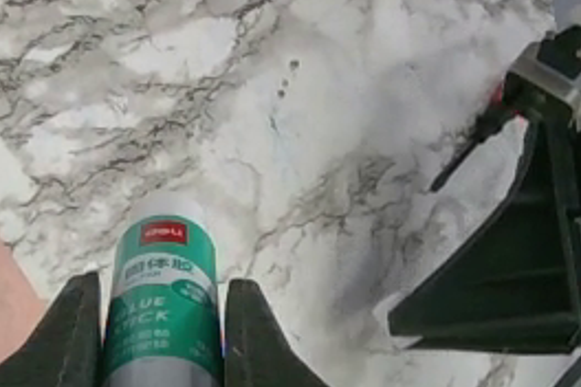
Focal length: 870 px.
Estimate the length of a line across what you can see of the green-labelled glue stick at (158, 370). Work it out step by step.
Physical span ≈ 1.4 cm
Edge pixels: (102, 370), (223, 370)
Span in pixels = 223 - 102 = 121 px
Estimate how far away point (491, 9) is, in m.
0.62
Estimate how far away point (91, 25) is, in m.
0.34
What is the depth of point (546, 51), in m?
0.44
